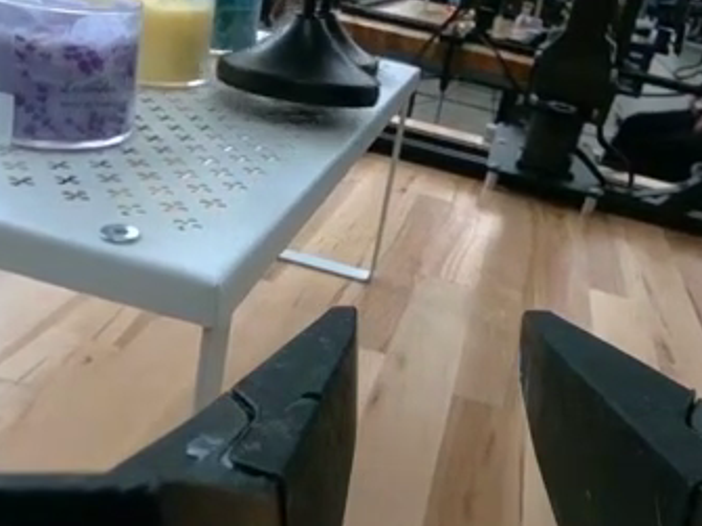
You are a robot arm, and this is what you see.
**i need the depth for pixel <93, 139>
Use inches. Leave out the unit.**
9.0

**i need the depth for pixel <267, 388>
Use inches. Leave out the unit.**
3.1

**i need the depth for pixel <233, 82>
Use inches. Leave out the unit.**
11.9

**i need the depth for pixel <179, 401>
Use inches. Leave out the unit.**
13.8

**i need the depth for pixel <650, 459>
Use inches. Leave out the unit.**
2.6

